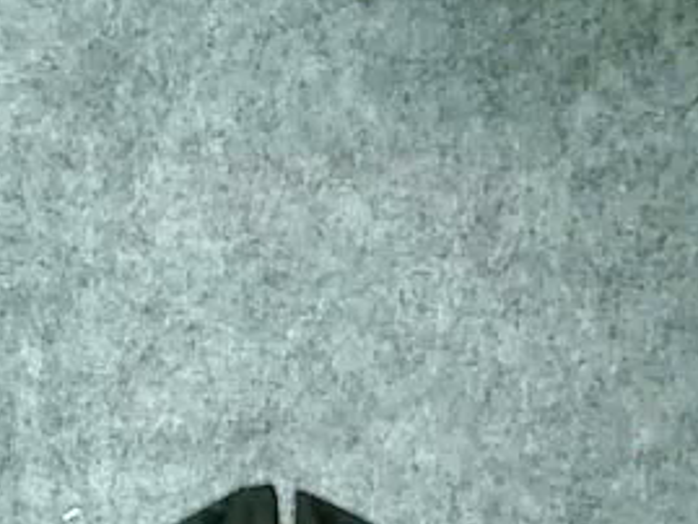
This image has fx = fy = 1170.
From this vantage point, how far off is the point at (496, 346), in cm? Its depth is about 19.7 cm.
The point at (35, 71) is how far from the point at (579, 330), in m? Around 0.098 m, point to point.
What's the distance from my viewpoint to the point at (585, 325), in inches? Around 7.7 in.
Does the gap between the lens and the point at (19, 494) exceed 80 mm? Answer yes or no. Yes
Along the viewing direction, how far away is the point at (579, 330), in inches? Roughly 7.7 in.
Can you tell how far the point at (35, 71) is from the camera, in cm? Close to 18.5 cm.
